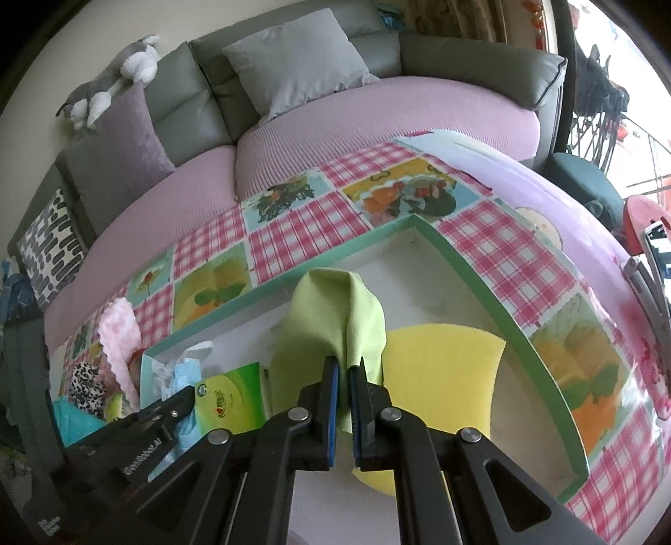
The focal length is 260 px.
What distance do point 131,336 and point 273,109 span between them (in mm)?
693

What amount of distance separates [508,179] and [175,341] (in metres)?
0.392

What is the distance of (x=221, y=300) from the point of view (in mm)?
249

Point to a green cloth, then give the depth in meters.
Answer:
(331,319), 0.131 meters

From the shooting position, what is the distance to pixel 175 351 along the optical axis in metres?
0.211

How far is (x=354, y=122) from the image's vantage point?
0.434 metres

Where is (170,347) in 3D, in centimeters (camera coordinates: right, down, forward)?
(-16.5, 5.0, 20.8)

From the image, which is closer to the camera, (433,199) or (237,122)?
(433,199)

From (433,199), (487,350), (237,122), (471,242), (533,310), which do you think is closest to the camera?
(487,350)

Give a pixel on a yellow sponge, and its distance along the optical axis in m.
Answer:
(445, 361), 0.125 m

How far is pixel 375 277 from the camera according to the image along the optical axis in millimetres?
205

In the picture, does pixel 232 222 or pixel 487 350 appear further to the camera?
pixel 232 222

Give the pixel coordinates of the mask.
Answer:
[183, 373]

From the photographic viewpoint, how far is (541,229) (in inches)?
7.09

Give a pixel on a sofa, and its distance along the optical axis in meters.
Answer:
(336, 113), 0.483 meters

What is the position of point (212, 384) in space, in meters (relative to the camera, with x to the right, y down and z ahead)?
(-0.093, 0.064, 0.164)

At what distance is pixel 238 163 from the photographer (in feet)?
1.820

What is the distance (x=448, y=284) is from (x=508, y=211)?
115mm

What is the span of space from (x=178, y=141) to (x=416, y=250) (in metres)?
0.912

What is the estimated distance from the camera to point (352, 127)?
1.382ft

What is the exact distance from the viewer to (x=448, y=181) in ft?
0.819
